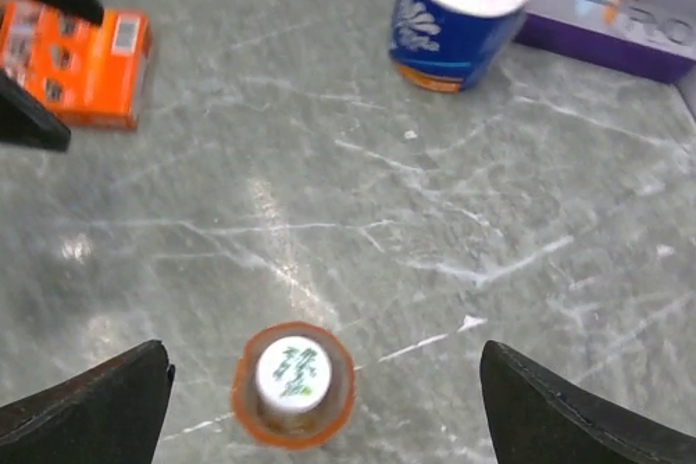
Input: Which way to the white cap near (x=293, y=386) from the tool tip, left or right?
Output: I'm going with left.
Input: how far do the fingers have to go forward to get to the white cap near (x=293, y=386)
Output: Something like 0.027 metres.
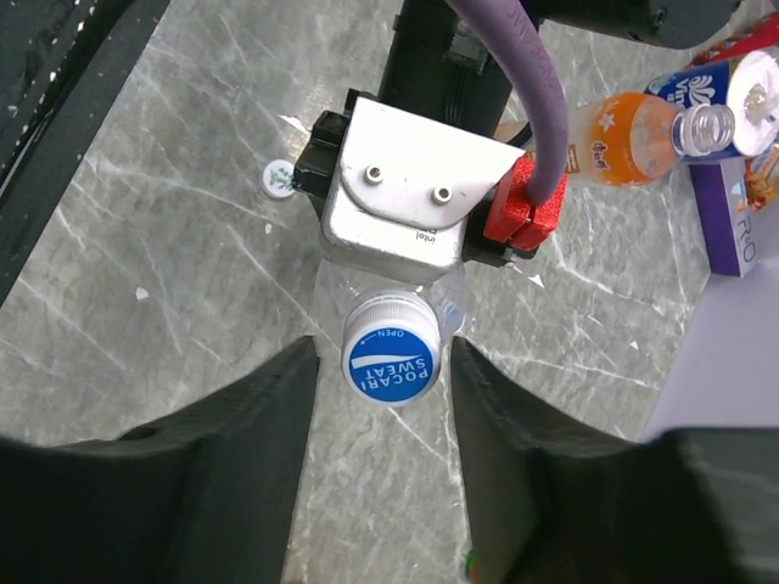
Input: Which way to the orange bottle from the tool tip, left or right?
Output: I'm going with right.
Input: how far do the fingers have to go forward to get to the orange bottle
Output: Something like 0.195 metres.
